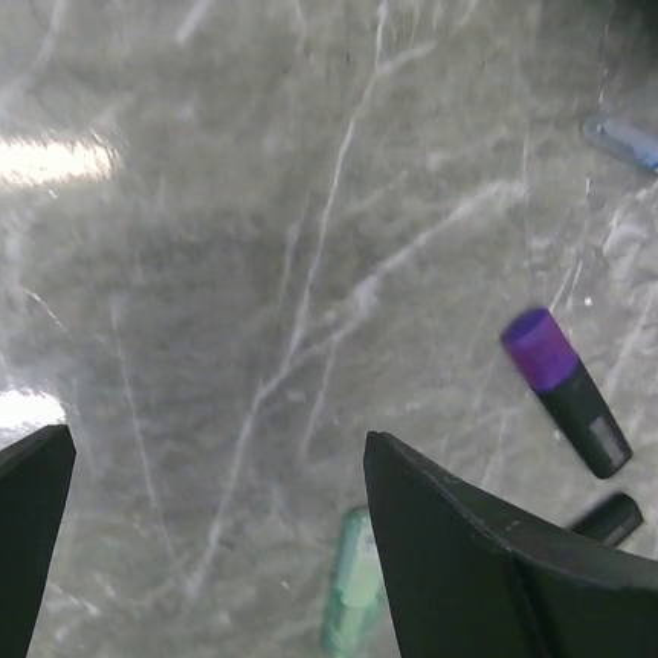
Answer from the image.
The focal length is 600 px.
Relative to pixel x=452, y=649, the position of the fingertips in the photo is higher.
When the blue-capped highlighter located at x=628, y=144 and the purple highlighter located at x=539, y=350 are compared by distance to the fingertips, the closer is the purple highlighter.
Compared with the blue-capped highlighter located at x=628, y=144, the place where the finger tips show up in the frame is lower.
